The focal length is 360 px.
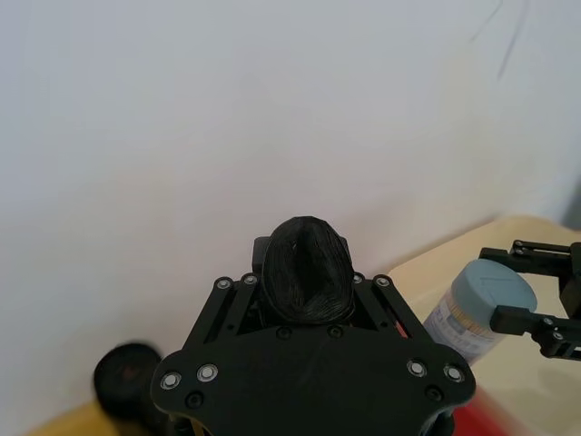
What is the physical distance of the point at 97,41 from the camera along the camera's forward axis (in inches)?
7.94

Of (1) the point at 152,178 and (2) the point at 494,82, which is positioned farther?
(2) the point at 494,82

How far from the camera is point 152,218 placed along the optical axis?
10.55 inches

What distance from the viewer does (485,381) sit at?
0.439 m

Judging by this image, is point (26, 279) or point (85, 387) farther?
point (85, 387)

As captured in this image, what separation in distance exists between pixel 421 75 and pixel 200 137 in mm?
245

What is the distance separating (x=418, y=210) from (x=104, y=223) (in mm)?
380

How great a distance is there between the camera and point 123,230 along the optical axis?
0.856 ft

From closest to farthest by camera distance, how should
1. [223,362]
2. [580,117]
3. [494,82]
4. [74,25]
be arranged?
[223,362] < [74,25] < [494,82] < [580,117]

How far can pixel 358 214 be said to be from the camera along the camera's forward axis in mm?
410

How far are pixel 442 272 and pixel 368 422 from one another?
50.6 cm

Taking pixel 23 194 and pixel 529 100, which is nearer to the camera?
pixel 23 194

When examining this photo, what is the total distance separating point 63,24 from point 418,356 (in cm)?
23.5

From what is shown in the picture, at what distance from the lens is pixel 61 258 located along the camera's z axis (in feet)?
0.815

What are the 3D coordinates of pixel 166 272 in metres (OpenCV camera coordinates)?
(-0.103, 0.044, 0.298)

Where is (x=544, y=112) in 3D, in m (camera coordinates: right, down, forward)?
(0.366, -0.154, 0.508)

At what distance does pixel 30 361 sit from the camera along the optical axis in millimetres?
277

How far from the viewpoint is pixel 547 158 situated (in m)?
0.578

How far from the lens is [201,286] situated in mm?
325

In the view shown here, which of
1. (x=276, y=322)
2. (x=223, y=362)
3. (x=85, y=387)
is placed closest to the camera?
(x=223, y=362)

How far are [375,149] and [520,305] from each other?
8.35 inches

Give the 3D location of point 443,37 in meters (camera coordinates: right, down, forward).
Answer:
(0.154, -0.182, 0.354)

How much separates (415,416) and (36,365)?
307 mm
